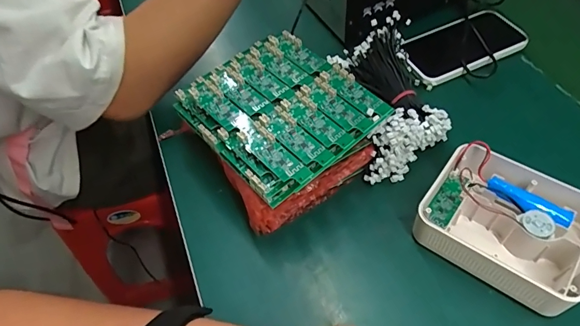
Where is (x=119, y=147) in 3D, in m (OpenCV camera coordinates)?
(-0.233, -0.022, 0.549)

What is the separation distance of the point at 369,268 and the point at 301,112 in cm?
14.7

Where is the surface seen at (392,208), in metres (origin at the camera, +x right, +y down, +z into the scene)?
(0.096, 0.043, 0.379)

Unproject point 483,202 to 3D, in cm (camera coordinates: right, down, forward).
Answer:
(15.9, 3.2, 33.1)

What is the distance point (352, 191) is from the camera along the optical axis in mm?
391

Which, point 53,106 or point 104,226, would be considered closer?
point 53,106

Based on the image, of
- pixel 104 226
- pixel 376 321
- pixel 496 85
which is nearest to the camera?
pixel 376 321

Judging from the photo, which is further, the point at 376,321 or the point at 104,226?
the point at 104,226

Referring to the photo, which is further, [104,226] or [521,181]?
[104,226]

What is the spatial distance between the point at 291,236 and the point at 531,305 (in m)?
0.198

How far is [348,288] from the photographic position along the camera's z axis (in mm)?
337

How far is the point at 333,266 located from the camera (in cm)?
35.0

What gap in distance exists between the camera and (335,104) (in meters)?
0.350

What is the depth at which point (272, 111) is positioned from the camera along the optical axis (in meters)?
0.347

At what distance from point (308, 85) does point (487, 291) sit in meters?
0.228

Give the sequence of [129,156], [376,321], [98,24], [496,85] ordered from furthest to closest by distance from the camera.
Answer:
1. [129,156]
2. [496,85]
3. [98,24]
4. [376,321]

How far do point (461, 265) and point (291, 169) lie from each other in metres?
0.160

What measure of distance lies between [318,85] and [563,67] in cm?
32.4

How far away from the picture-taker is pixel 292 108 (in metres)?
0.348

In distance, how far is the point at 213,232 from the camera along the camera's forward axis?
1.216ft

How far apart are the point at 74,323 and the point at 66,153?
1.122 ft

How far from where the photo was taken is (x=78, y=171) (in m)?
0.594

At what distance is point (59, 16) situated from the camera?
0.383 meters
